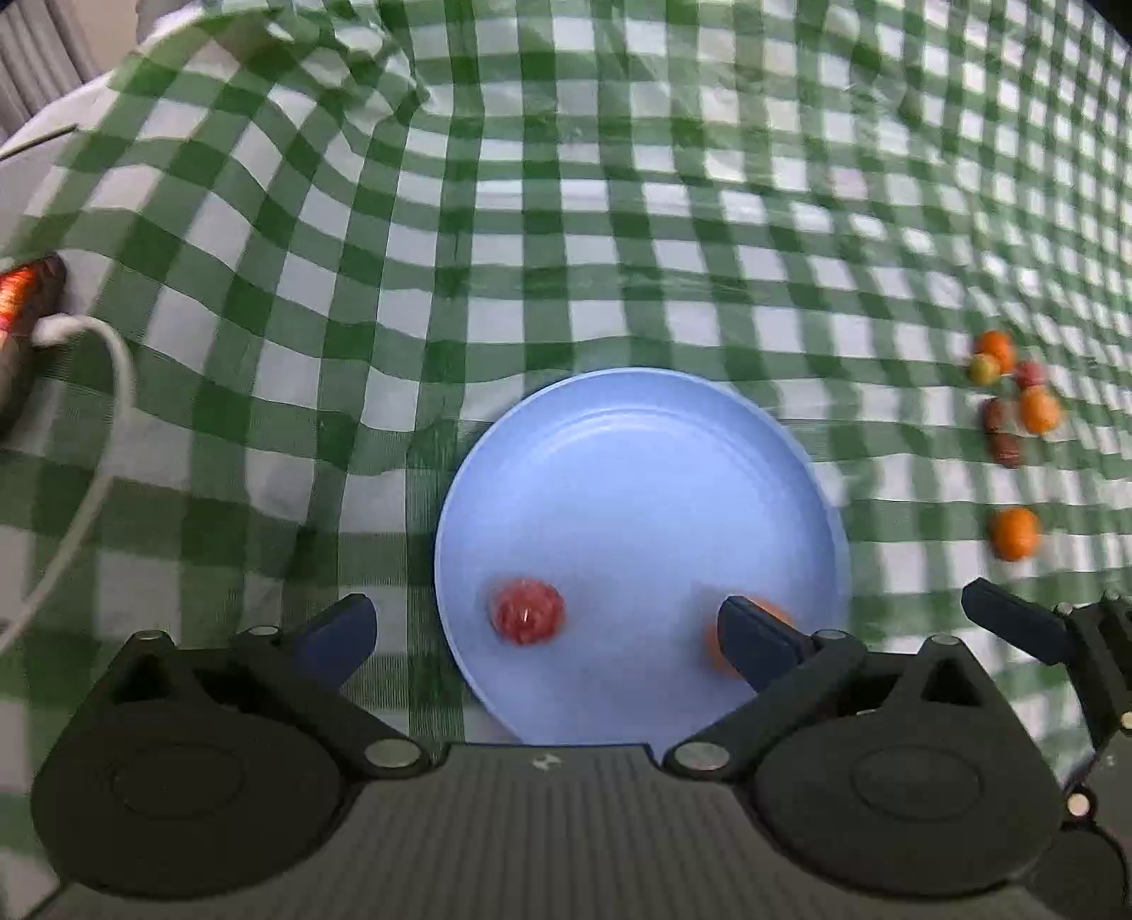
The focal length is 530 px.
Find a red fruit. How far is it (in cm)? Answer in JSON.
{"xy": [529, 611], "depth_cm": 21.6}
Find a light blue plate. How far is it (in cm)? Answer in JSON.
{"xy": [637, 461], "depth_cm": 26.7}
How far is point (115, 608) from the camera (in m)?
0.13
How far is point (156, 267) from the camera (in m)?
0.17
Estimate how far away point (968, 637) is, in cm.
23.5
